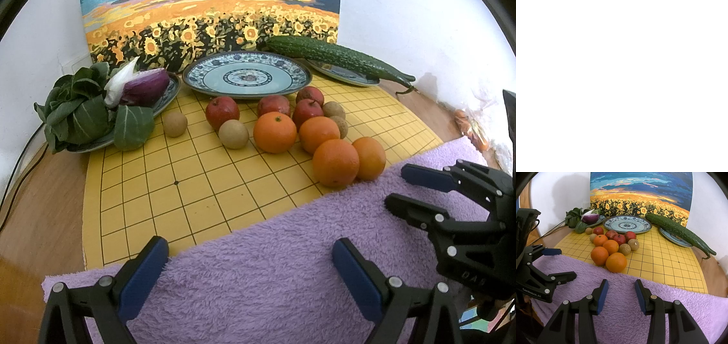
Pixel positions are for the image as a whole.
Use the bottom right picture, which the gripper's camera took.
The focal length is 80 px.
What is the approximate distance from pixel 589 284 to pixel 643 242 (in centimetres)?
16.9

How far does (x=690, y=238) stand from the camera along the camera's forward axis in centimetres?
18.5

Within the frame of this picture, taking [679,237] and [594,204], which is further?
[594,204]

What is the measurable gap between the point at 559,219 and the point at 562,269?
0.419 metres

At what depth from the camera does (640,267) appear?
0.157m

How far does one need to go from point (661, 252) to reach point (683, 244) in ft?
0.375

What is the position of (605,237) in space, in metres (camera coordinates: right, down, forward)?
(-0.038, -0.055, 0.184)

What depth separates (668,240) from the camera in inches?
9.17

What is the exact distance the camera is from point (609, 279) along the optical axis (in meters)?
0.129

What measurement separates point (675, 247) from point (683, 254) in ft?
0.121

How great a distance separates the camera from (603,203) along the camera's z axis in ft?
1.062

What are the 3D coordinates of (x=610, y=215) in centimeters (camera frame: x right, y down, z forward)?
(-5.7, -22.7, 35.9)

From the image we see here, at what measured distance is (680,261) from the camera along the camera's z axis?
0.170 m

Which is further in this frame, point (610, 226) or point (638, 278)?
point (610, 226)

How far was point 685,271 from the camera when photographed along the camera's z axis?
14.7 cm

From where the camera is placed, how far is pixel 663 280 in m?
0.135

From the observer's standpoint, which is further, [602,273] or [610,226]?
[610,226]
